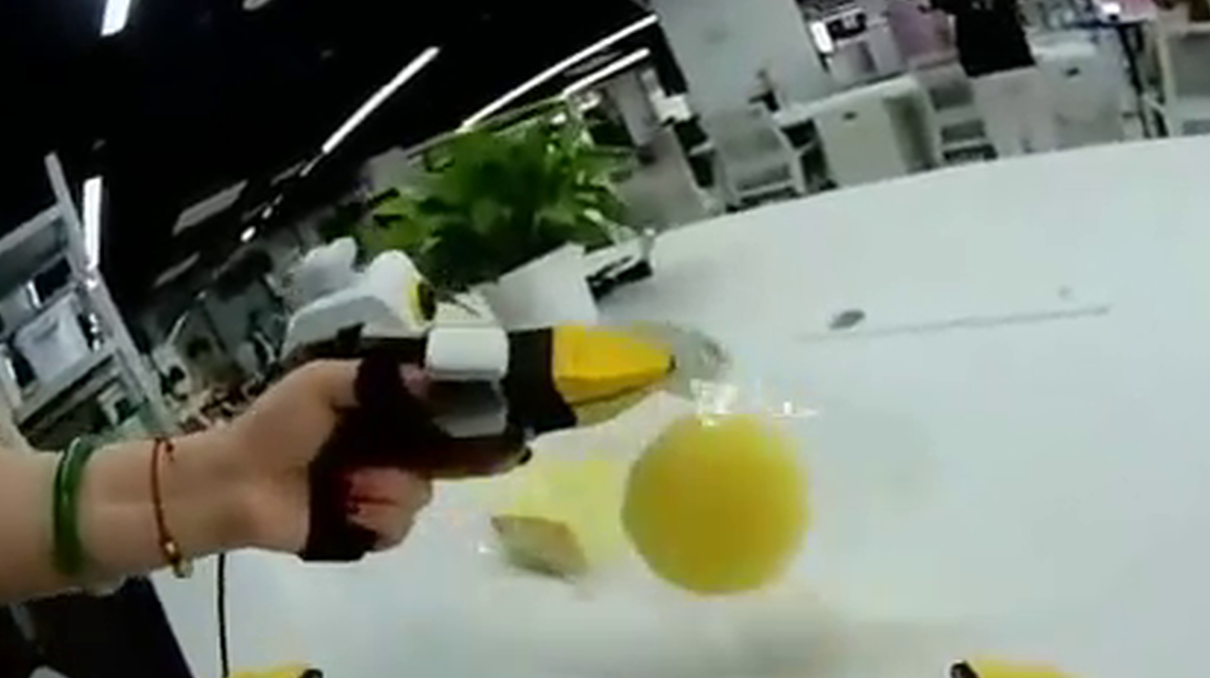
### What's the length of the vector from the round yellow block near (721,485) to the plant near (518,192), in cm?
Around 63.8 centimetres, point to point.

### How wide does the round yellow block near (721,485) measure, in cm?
About 7.5 centimetres.

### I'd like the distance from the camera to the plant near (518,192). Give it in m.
About 0.766 metres.

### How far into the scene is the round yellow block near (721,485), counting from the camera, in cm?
It's about 24.0 centimetres away.

